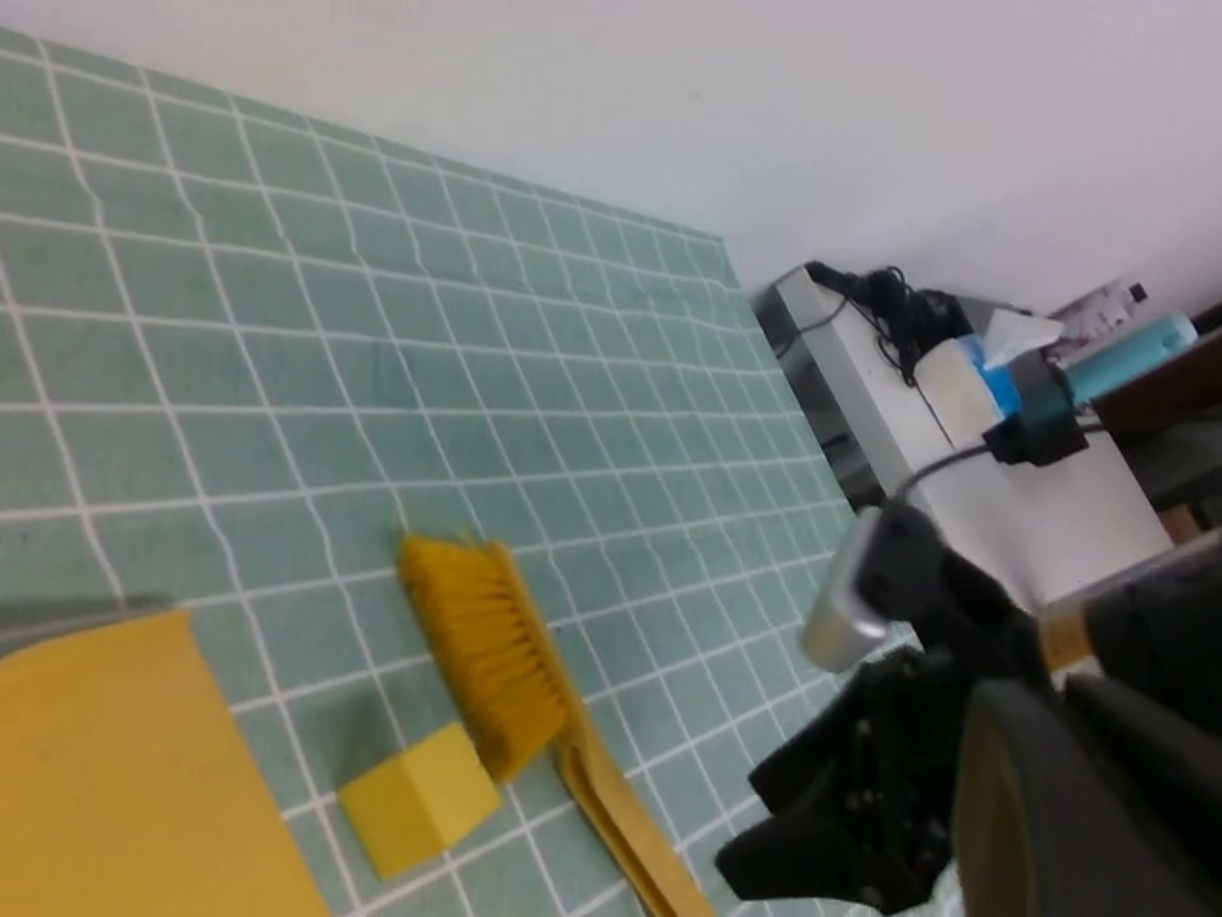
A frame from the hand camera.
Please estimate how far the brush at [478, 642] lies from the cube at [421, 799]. 101 millimeters
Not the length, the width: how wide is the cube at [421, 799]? 47 millimeters
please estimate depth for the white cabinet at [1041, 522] 1338 millimeters
